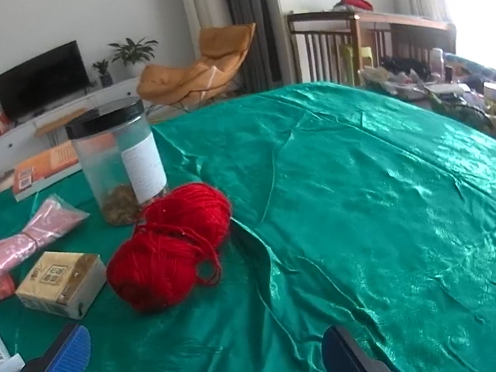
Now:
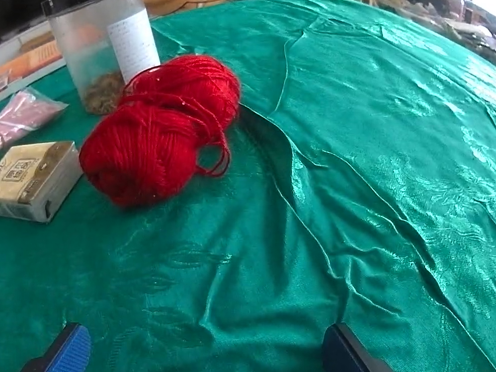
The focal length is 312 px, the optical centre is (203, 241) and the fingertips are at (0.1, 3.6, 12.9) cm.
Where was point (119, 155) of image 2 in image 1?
[137, 274]
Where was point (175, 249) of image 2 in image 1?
[182, 344]
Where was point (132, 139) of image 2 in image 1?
[146, 262]
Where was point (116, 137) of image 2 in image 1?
[134, 261]
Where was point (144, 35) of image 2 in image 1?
[152, 158]
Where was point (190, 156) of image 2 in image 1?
[191, 271]
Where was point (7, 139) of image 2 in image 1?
[40, 244]
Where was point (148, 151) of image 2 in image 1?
[159, 272]
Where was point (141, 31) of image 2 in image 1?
[148, 155]
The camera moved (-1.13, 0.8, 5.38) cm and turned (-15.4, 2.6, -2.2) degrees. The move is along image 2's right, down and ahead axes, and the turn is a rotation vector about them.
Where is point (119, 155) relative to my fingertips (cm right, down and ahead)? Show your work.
In image 1: (137, 274)
Lens distortion: too large to triangulate
Depth ≈ 14.1 cm
Right of the camera ≈ -4.0 cm
Down from the camera ≈ -4.1 cm
From the fingertips = (right, down, depth) - fingertips = (-4.0, -4.1, 14.1) - (0.1, 3.6, 12.9) = (-4.1, -7.7, 1.2) cm
Between the fingers? no
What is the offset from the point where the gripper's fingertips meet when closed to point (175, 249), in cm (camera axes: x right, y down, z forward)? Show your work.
In image 1: (182, 344)
Lens distortion: small
With the camera's turn undone = (182, 344) rotated by (15.4, -2.6, 2.2) degrees = (167, 256)
Shift in x = 167 - 175 = -8 px, too small to triangulate
Depth ≈ 15.4 cm
Right of the camera = (x - centre x) × depth / focal length = (175 - 203) × 15.4 / 312 = -1.4 cm
Down from the camera = (y - centre y) × depth / focal length = (249 - 241) × 15.4 / 312 = 0.4 cm
From the fingertips = (right, down, depth) - fingertips = (-1.4, 0.4, 15.4) - (0.1, 3.6, 12.9) = (-1.5, -3.2, 2.5) cm
Between the fingers? no
